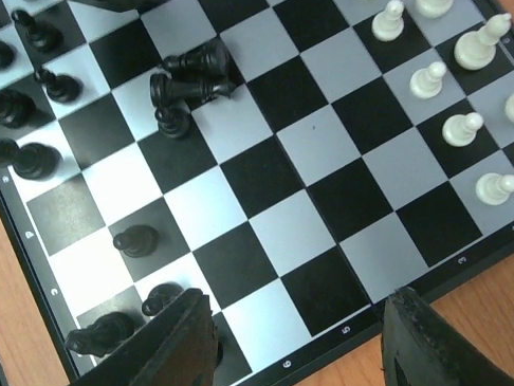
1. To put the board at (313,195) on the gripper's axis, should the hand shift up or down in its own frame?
down
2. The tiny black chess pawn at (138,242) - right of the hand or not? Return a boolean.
false
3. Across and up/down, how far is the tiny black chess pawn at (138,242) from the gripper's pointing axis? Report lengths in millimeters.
left by 76 millimeters / down by 46 millimeters
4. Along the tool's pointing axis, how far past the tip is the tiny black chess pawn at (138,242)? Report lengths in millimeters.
86 millimeters
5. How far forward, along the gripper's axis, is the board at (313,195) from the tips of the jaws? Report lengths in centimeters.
10.7 centimeters
